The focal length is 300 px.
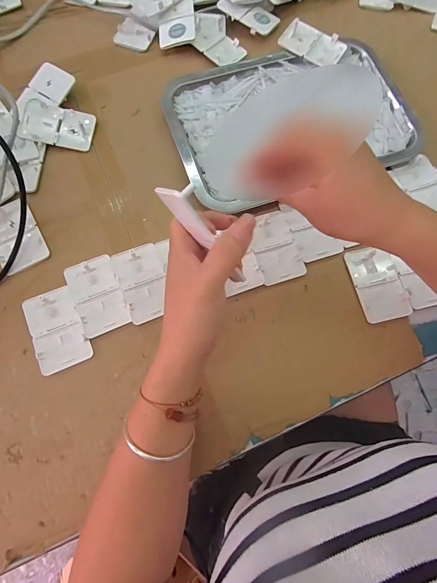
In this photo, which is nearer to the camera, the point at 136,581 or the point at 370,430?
the point at 136,581

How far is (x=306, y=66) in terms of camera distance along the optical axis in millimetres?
412

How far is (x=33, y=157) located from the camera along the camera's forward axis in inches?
14.75

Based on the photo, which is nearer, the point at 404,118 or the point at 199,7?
the point at 404,118

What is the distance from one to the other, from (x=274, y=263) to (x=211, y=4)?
408 millimetres

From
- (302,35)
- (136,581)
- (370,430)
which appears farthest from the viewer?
(370,430)

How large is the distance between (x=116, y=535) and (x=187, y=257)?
0.21 m

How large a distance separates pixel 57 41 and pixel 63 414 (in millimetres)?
532

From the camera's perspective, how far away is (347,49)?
0.42 meters

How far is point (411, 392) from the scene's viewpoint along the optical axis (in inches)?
34.92

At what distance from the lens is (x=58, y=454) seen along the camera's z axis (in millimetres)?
286

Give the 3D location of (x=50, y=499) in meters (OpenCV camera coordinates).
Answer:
(-0.157, 0.194, 0.276)

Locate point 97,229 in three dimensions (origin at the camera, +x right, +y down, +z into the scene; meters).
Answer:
(-0.146, -0.075, 0.356)

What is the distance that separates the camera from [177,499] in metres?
0.24

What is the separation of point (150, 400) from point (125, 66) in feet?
1.52

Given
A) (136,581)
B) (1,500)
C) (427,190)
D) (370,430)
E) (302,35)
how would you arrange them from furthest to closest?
(370,430) → (302,35) → (427,190) → (1,500) → (136,581)

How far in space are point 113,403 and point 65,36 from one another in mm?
538

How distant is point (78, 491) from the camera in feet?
0.91

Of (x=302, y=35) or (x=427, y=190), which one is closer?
(x=427, y=190)

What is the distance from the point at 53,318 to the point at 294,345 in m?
0.26

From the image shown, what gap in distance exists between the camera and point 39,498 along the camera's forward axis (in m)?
0.28

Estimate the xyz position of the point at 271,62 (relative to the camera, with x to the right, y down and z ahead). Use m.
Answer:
(0.074, -0.320, 0.413)

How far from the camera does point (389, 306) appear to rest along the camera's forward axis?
0.33 meters
